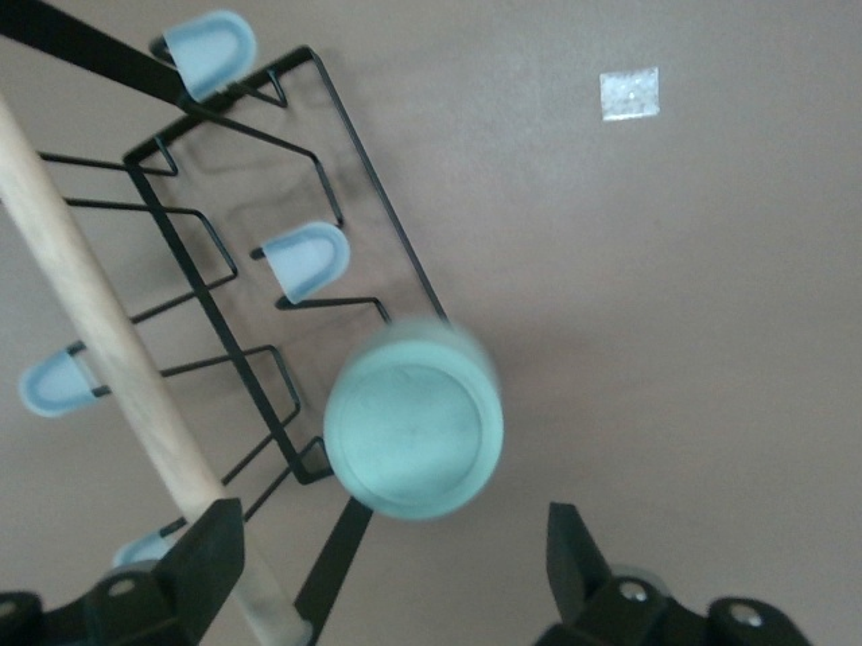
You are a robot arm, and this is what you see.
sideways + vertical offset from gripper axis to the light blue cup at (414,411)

0.3 centimetres right, 2.3 centimetres up

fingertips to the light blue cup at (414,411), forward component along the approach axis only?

About 3.9 centimetres

